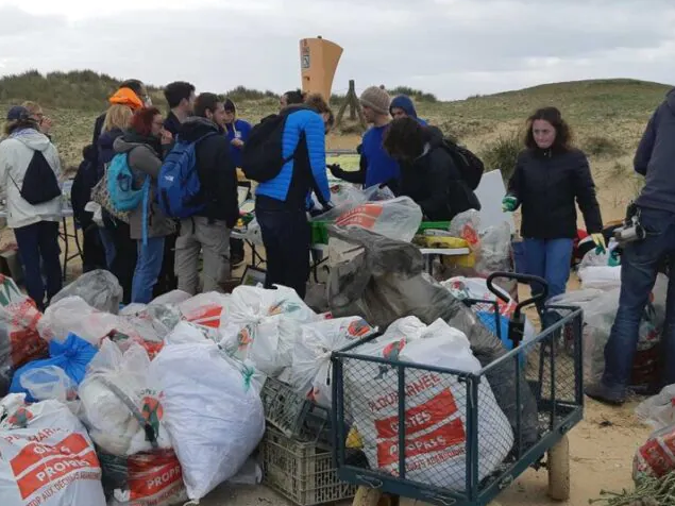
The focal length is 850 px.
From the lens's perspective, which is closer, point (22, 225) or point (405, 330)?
point (405, 330)

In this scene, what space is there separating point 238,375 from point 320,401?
1.24ft

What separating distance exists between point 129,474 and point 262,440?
621mm

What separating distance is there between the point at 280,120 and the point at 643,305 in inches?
97.6

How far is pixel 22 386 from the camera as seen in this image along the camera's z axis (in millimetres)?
4169

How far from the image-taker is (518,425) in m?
3.23

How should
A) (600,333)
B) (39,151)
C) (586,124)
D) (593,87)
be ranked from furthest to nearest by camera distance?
(593,87)
(586,124)
(39,151)
(600,333)

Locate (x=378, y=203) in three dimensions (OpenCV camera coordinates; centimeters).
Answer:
(27, -32, 553)

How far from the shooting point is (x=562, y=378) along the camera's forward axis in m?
3.80

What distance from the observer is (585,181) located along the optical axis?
5.40 meters

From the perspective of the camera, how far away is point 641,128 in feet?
54.1

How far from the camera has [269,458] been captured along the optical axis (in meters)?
3.92

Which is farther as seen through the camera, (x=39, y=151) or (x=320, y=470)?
(x=39, y=151)

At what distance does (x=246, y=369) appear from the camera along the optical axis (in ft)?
12.6

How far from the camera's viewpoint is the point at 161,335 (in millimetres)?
4782

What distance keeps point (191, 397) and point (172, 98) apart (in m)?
3.25

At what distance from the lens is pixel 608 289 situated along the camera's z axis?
5.71 meters

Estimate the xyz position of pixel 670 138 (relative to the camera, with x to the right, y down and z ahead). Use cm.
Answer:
(186, -64, 475)

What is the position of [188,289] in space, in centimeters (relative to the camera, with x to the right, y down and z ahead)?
(-107, 26, 612)

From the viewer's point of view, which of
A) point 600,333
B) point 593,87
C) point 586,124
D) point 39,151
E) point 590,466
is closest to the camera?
point 590,466

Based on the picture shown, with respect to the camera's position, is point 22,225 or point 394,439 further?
point 22,225

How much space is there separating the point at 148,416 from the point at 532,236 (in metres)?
2.96

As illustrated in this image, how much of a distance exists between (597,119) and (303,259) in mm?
14137
